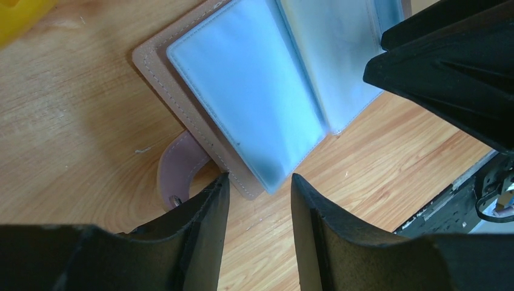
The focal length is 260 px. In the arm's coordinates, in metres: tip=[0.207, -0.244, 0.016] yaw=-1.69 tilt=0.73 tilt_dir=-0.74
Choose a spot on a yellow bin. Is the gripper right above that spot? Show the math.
Yellow bin: pixel (22, 12)
Spot straight below the gripper: (259, 178)
Error right in the image: about -0.084 m
Error up in the image: about 0.074 m
Image right, in the arm's axes = (cos(yaw), sin(yaw)) = (cos(-1.69), sin(-1.69)) = (-0.119, -0.993)
Image up, in the arm's axes = (-sin(yaw), cos(yaw)) = (0.993, -0.119)
Move = error right * image right + error up * image up = -0.084 * (-0.119, -0.993) + 0.074 * (0.993, -0.119) = (0.083, 0.075) m
Target = tip + move = (0.207, -0.244) + (0.083, 0.075) = (0.290, -0.169) m
Length of the move = sqrt(0.083^2 + 0.075^2) = 0.112 m
Lined up (within 0.02 m)? 0.112 >= 0.02, so no
